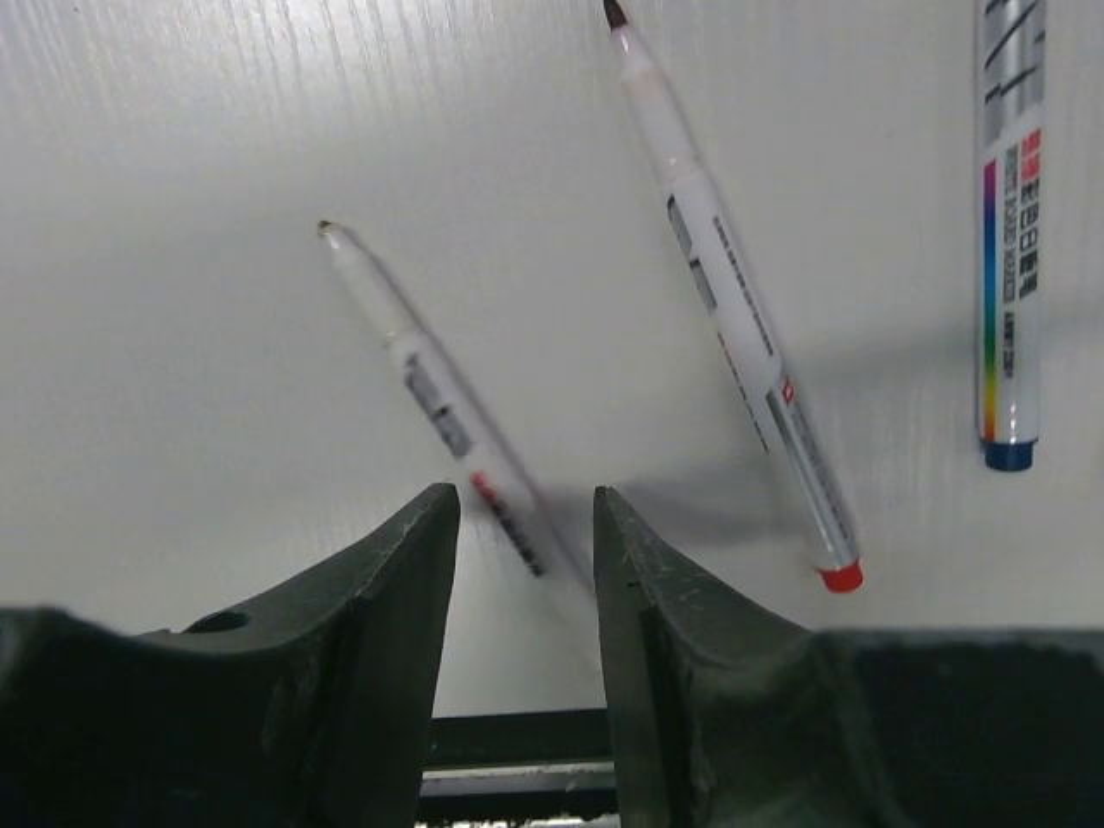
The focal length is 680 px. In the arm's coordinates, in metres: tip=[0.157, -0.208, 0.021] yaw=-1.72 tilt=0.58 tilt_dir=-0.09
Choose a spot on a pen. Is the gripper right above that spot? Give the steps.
Pen: at (696, 211)
Where the gripper would land: (557, 486)
Offset right in the image ≈ 0.027 m
Offset up in the image ≈ 0.061 m
Image right, in the arm's axes = (cos(yaw), sin(yaw)) = (cos(-1.72), sin(-1.72)) = (-0.149, -0.989)
Image up, in the arm's axes = (-sin(yaw), cos(yaw)) = (0.989, -0.149)
Move = offset right × image right + offset up × image up = 0.027 × (-0.149, -0.989) + 0.061 × (0.989, -0.149) = (0.056, -0.036) m
Target = tip + move = (0.157, -0.208) + (0.056, -0.036) = (0.213, -0.244) m
Length of the move = √(0.056² + (-0.036)²) = 0.067 m
Lined up (within 0.02 m)? 0.067 ≥ 0.02, so no
